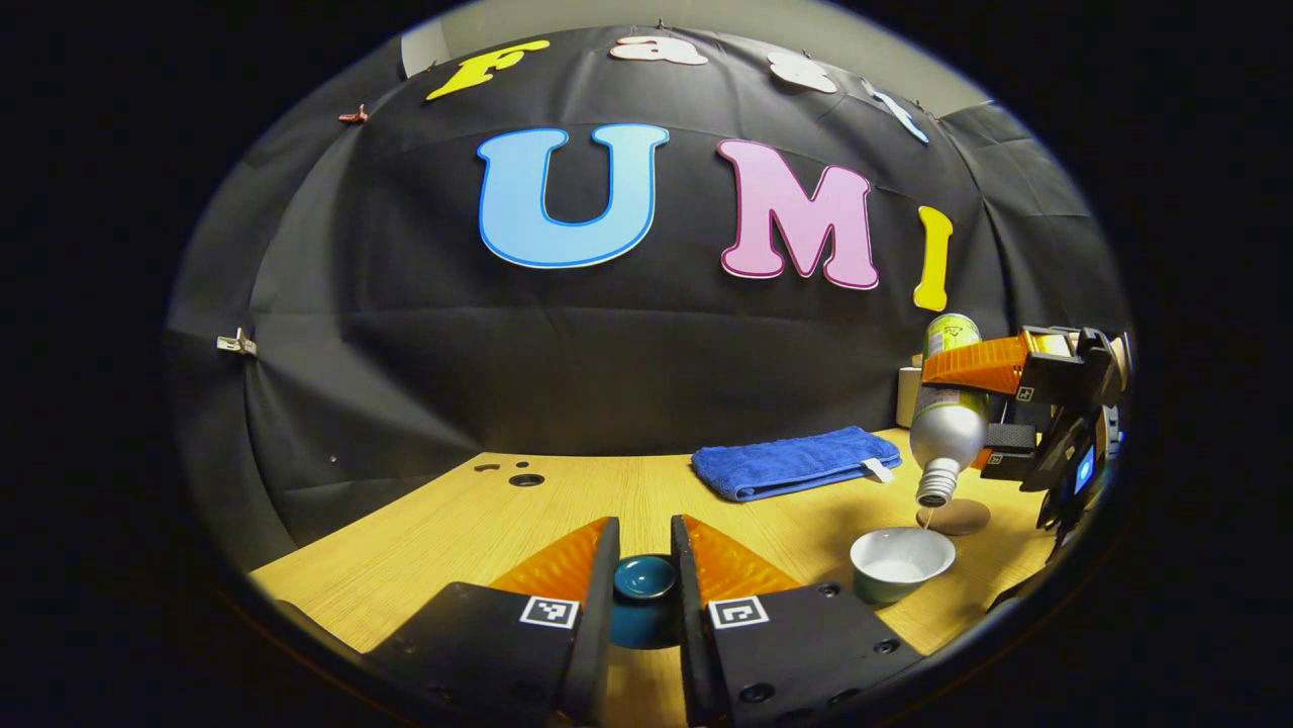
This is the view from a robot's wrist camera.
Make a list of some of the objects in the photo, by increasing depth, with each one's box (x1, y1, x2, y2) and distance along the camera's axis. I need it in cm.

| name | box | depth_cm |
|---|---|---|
| blue towel | [692, 426, 901, 503] | 40.2 |
| blue letter U | [478, 123, 669, 268] | 42.6 |
| pink letter M | [717, 140, 879, 289] | 45.6 |

